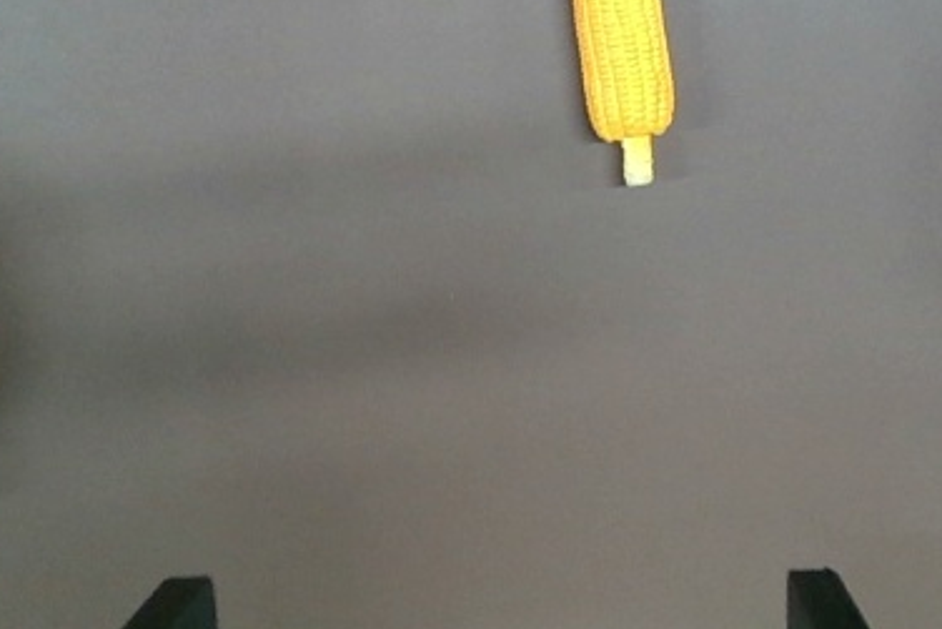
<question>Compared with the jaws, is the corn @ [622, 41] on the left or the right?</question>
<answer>right</answer>
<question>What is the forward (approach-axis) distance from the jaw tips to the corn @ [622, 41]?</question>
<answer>around 385 millimetres</answer>
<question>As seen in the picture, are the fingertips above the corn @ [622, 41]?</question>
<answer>no</answer>
